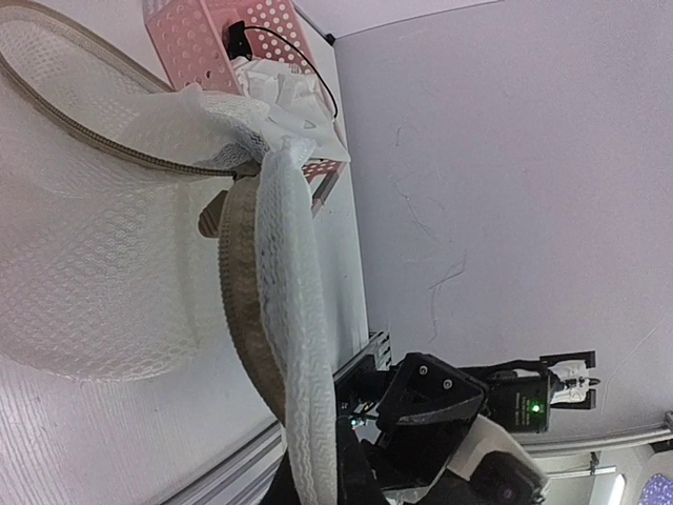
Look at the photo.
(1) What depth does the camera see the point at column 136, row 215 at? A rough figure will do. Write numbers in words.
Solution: twenty-eight centimetres
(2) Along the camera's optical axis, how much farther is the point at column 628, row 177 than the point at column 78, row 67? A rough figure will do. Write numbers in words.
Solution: thirty-four centimetres
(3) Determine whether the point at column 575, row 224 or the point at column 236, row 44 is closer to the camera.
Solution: the point at column 236, row 44
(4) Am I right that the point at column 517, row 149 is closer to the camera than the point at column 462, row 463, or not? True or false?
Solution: false
